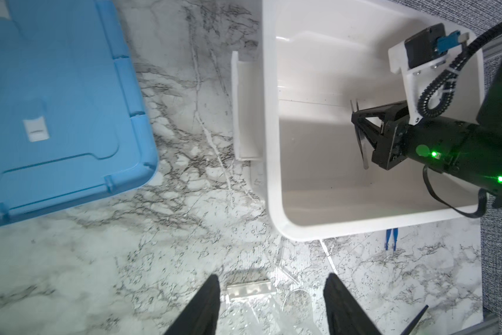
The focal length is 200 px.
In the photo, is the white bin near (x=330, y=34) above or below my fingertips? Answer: Above
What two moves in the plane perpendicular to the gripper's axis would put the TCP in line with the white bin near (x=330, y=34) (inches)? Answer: 3 in right, then 5 in up
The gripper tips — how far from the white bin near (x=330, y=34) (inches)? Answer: 11 in
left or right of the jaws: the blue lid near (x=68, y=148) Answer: Left
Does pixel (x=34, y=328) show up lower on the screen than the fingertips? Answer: Yes
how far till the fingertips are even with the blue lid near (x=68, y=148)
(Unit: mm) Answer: 181 mm
